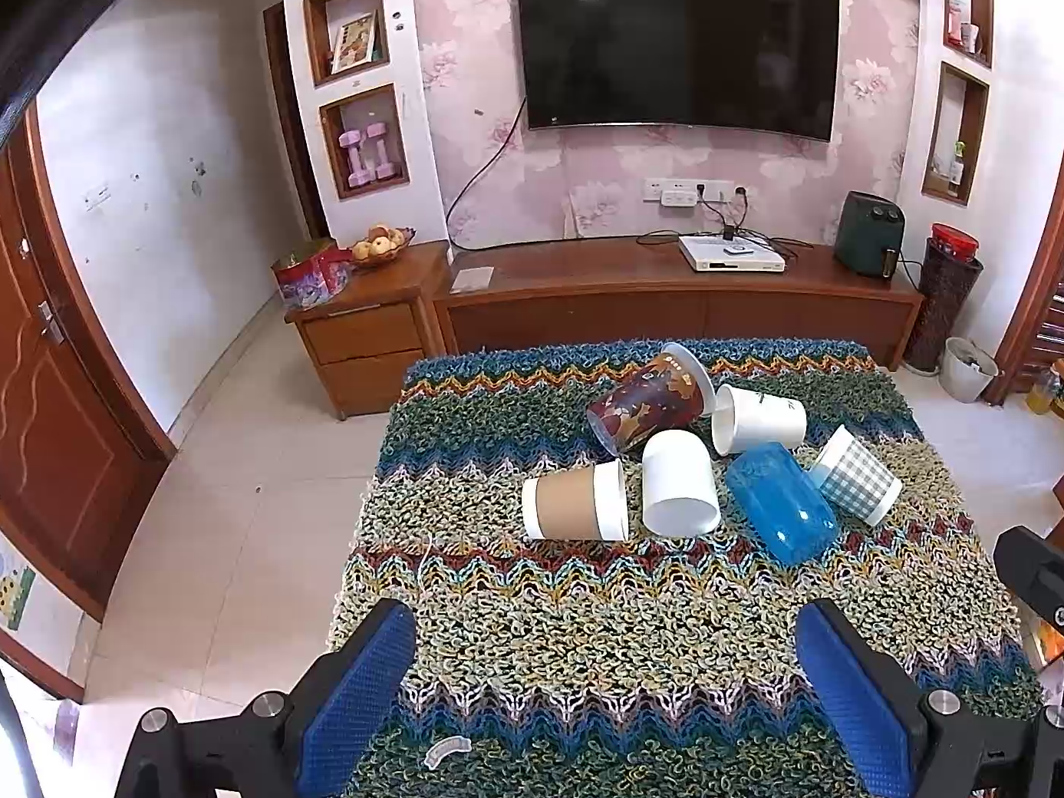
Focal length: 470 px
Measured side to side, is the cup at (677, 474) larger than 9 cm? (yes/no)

no

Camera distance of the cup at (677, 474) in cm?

39.8 cm

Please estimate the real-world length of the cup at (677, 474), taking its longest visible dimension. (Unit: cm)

9.8 cm

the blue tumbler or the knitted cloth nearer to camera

the knitted cloth

